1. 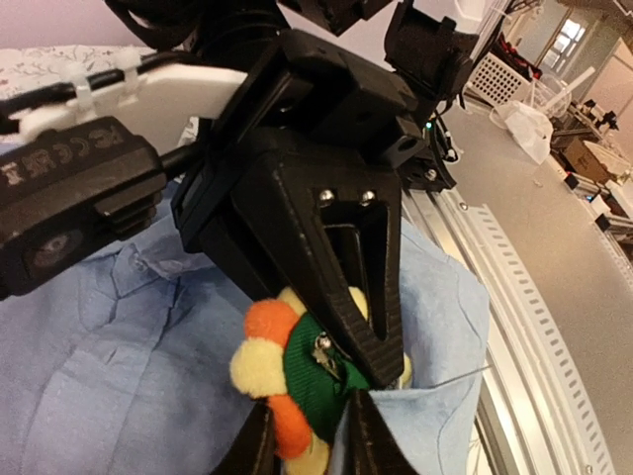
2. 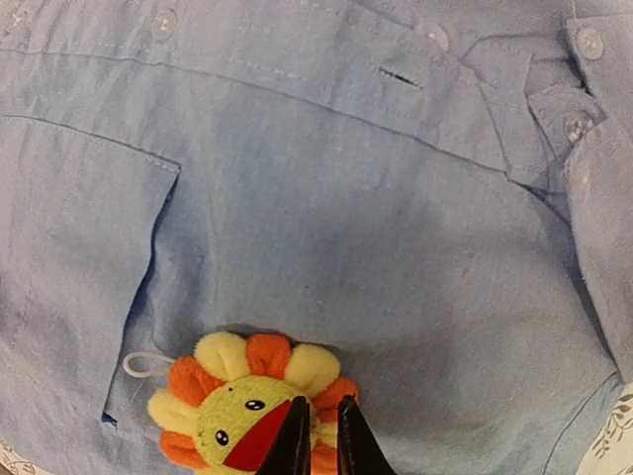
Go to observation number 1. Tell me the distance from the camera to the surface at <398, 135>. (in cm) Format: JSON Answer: {"estimate_cm": 11.1}
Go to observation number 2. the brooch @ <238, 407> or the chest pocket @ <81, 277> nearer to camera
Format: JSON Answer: {"estimate": "brooch"}
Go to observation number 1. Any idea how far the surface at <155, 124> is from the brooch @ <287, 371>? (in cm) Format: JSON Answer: {"estimate_cm": 8.0}
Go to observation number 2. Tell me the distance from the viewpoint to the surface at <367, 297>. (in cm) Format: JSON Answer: {"estimate_cm": 9.6}
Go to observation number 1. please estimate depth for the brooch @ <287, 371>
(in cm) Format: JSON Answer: {"estimate_cm": 8.2}
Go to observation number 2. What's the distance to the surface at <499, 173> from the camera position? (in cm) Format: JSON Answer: {"estimate_cm": 8.8}
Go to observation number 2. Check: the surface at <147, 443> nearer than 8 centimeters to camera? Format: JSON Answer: {"estimate": false}
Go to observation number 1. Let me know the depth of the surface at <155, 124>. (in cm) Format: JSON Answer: {"estimate_cm": 9.0}
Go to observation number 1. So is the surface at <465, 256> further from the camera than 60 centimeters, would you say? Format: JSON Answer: {"estimate": false}
